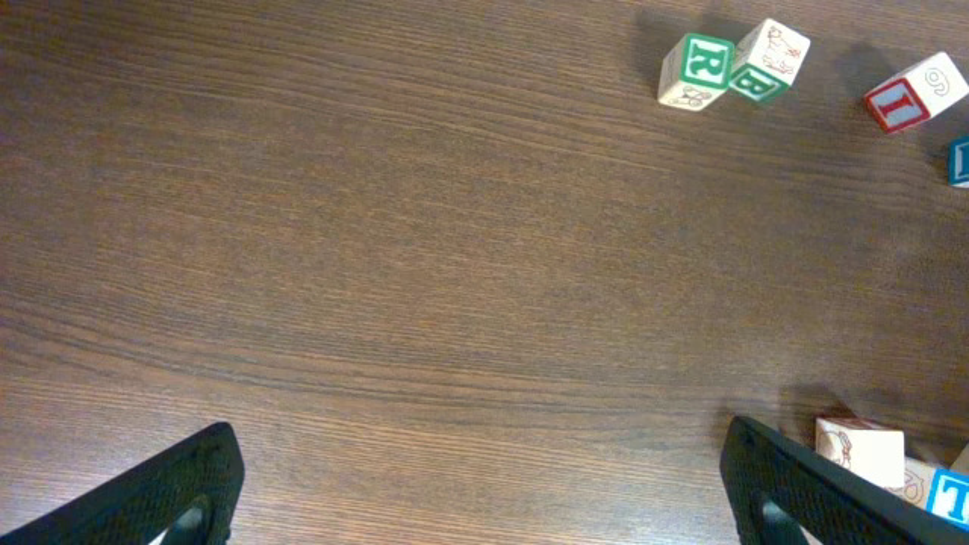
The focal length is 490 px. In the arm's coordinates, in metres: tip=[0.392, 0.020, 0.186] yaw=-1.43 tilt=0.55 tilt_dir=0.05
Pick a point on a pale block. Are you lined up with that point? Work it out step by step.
Pale block: at (863, 445)
Where the gripper would land: (464, 362)
Error right in the picture ≈ 0.221 m
Error up in the picture ≈ -0.042 m
Picture right, in the arm's axes = (cos(yaw), sin(yaw)) = (cos(-1.43), sin(-1.43)) = (0.140, -0.990)
Picture up, in the arm's axes = (-sin(yaw), cos(yaw)) = (0.990, 0.140)
Move = error right × picture right + error up × picture up = 0.221 × (0.140, -0.990) + (-0.042) × (0.990, 0.140) = (-0.011, -0.225) m
Target = tip + move = (0.392, 0.020) + (-0.011, -0.225) = (0.381, -0.205) m
Length of the move = √((-0.011)² + (-0.225)²) = 0.225 m
Lined up (within 0.02 m)? 0.225 ≥ 0.02, so no
